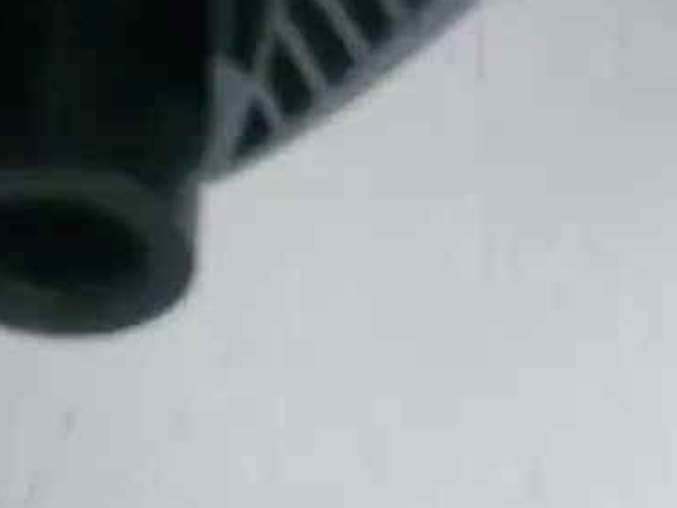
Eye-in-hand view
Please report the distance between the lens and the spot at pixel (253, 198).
275 mm
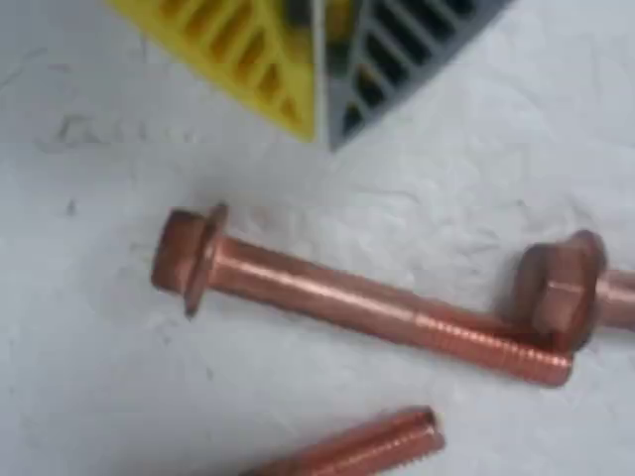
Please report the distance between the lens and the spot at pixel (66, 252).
143 mm
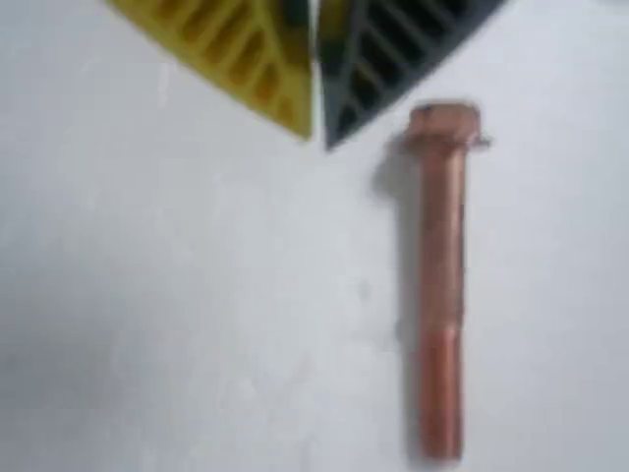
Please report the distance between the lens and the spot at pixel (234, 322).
216 mm
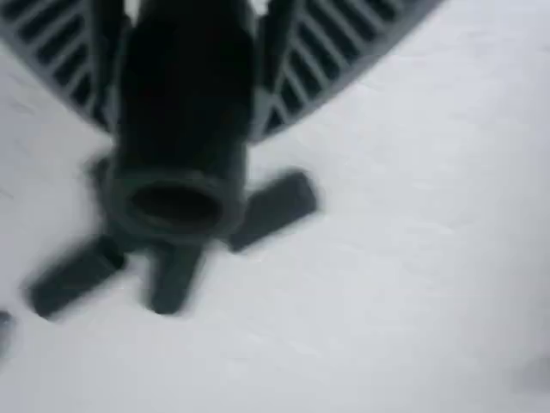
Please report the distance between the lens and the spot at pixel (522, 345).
210 mm
